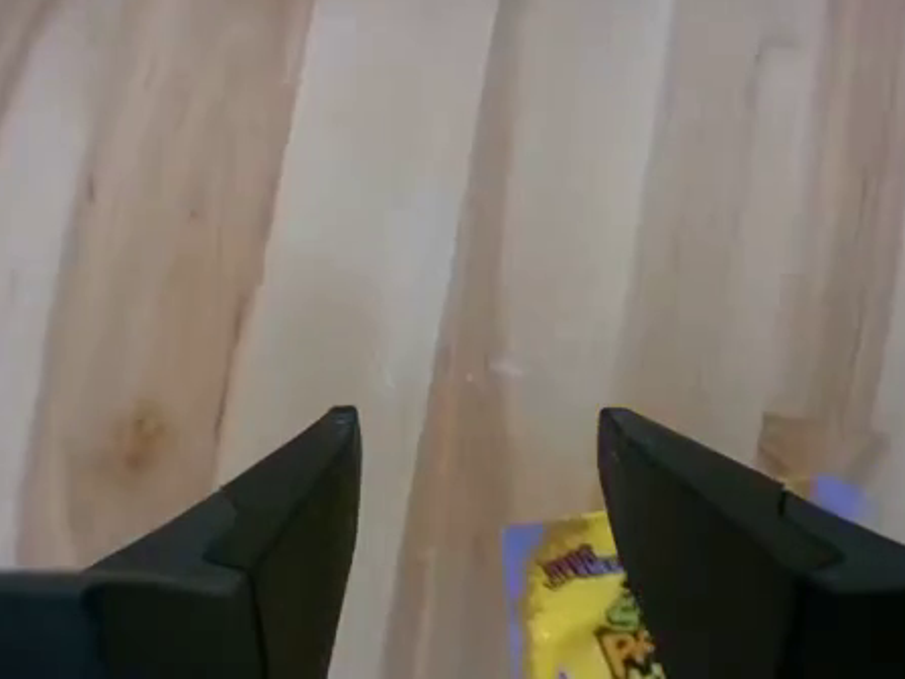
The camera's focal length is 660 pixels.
> Should the arm shift up or down, in the image from its camera, to be aimed at the yellow candy seen at (610, 598)? Reply in plain English.
Shift down.
> Advance the TCP 1 cm along its approach direction: would it remain short of the yellow candy seen at (610, 598)? Write 1 for yes and 0 for no.
1
> For the yellow candy seen at (610, 598), what's the left/right correction for the gripper? Reply in plain English.
For the yellow candy seen at (610, 598): 3.4 cm right.
